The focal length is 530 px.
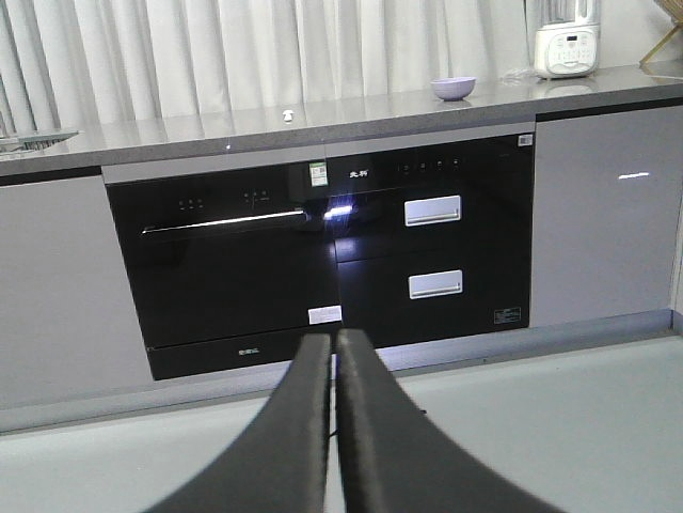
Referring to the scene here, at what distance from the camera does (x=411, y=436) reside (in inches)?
3.01

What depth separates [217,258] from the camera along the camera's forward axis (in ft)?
4.887

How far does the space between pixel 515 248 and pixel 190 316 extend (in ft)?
3.225

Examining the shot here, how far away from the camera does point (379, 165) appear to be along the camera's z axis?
57.47 inches

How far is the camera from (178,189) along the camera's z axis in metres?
1.418

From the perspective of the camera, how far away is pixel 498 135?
1.466m

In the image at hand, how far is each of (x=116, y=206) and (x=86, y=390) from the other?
1.917 ft

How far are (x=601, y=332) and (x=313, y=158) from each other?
1109 mm

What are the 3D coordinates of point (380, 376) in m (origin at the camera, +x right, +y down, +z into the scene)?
(0.009, 0.025, 0.095)

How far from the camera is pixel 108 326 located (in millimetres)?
1519

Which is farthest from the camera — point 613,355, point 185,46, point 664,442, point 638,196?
point 185,46

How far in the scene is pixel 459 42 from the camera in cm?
198.8

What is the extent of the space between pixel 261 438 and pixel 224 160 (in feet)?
4.520

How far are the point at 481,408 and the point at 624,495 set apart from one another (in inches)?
16.00

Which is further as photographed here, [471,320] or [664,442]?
[471,320]

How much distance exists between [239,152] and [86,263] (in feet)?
1.691

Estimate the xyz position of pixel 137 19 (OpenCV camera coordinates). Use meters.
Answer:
(-0.676, -0.759, 1.881)

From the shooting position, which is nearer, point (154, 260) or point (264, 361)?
point (154, 260)

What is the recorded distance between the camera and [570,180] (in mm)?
1530

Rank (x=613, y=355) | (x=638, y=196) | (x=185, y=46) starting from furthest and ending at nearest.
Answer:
(x=185, y=46) > (x=613, y=355) > (x=638, y=196)

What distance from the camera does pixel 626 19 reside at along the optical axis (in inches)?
78.89

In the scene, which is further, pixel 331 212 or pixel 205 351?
pixel 205 351

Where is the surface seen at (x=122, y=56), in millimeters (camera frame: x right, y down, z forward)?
(-742, -642, 1914)
